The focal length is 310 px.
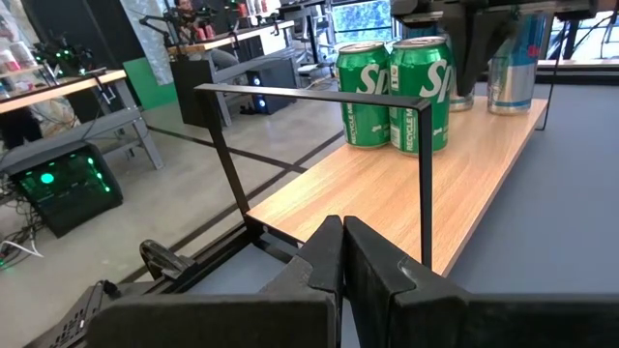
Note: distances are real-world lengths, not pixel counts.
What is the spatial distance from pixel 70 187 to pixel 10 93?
74.7cm

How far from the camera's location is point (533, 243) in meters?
0.276

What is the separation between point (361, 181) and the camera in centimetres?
33.1

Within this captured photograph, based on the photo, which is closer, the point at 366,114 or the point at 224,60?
the point at 366,114

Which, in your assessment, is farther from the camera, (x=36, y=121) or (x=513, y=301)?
(x=36, y=121)

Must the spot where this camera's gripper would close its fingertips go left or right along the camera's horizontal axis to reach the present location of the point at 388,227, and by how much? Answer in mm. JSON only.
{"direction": "right", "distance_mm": 54}

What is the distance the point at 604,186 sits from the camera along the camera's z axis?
326 millimetres

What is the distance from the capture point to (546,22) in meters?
0.361

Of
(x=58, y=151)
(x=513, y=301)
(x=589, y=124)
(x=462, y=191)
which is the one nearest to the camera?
(x=513, y=301)

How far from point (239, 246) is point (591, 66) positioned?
699 millimetres

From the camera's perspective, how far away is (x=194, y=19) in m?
2.978

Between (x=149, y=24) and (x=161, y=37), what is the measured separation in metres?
0.162

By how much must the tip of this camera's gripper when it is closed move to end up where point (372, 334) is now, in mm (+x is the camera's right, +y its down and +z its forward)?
(4, 17, -39)

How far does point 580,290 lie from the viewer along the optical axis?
0.231m

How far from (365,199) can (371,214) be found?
24 mm

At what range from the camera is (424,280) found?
0.062 metres

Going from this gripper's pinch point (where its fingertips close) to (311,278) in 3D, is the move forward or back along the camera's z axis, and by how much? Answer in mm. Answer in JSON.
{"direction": "back", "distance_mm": 46}

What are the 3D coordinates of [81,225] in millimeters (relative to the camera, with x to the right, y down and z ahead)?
(-1576, 330, 2117)

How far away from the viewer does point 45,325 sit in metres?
1.411

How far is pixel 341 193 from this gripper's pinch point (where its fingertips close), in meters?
0.208

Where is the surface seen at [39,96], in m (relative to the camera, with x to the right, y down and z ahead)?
(-1.733, -0.515, 1.965)

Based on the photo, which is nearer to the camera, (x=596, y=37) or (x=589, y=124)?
(x=589, y=124)

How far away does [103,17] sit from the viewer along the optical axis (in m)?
3.391

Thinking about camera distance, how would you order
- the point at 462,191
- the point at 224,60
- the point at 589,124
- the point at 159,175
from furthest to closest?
the point at 224,60
the point at 159,175
the point at 589,124
the point at 462,191

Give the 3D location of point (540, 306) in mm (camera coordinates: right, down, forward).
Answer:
(25, 14, 35)

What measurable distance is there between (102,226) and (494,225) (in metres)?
2.369

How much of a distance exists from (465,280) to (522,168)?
200mm
